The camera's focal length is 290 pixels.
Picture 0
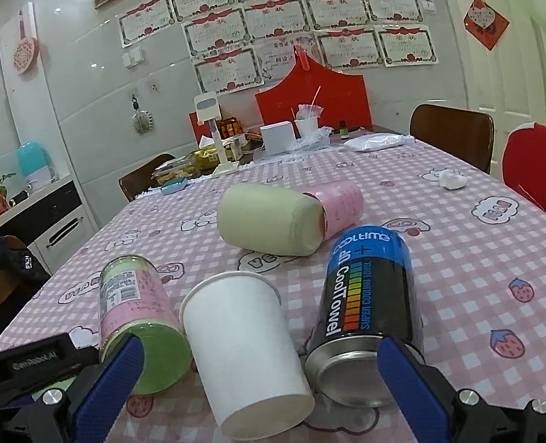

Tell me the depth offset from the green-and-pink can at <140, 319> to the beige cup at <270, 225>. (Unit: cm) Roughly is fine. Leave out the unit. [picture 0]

12

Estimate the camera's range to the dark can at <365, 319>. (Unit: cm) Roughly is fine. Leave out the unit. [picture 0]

13

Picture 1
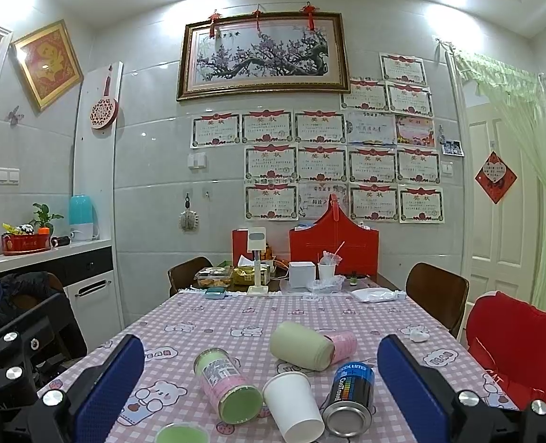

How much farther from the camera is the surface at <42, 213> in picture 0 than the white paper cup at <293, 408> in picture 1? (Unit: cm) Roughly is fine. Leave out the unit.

77

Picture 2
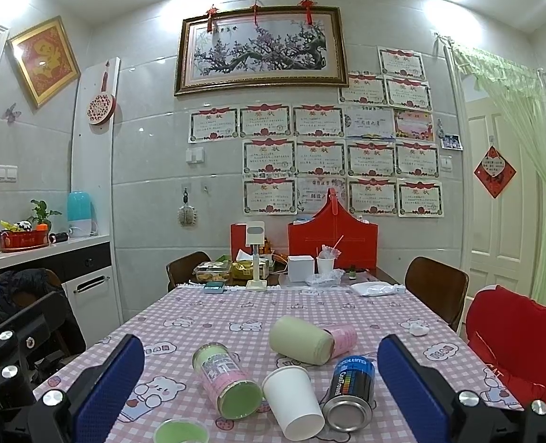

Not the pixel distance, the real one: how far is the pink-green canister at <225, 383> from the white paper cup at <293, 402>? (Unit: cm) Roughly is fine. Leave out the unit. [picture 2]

9

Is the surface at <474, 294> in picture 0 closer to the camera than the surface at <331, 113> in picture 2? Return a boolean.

true

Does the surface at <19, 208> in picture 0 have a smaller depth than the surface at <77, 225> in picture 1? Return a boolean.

true

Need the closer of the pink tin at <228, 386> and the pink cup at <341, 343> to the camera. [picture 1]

pink tin

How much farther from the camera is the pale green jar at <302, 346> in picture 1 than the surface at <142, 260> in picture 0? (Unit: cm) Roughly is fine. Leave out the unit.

21

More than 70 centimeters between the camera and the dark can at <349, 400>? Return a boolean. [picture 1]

false

